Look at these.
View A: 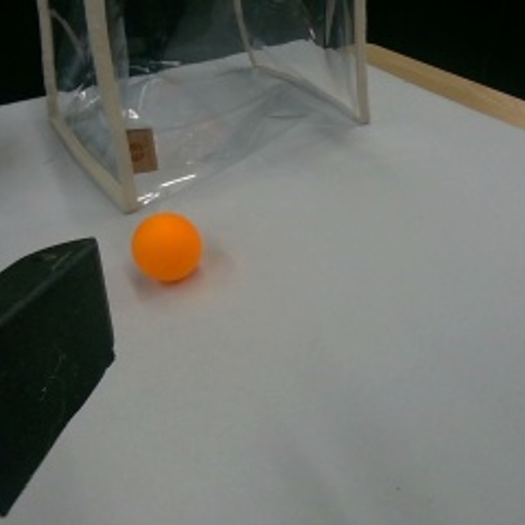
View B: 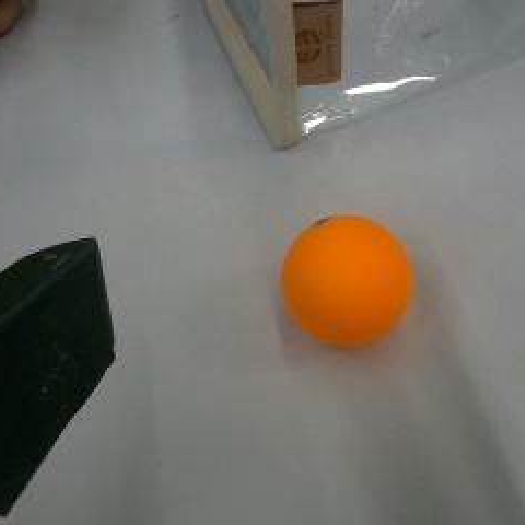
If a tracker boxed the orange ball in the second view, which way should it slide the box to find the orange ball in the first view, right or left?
left
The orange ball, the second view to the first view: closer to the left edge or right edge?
left edge
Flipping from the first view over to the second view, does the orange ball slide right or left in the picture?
right
